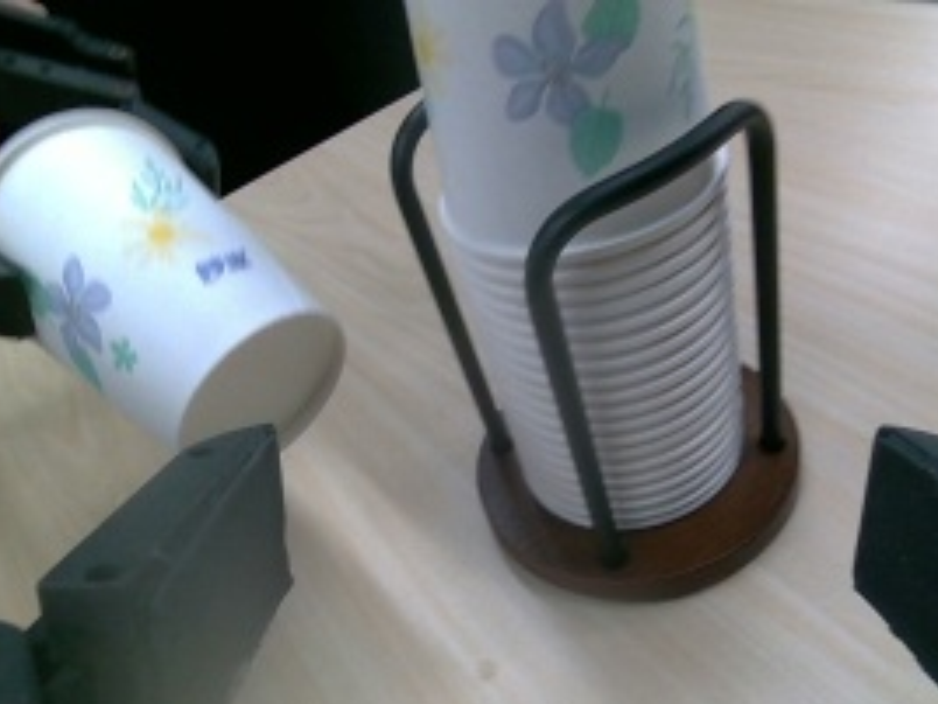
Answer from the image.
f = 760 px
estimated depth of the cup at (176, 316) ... 17.4 cm
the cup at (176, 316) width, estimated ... 5.4 cm
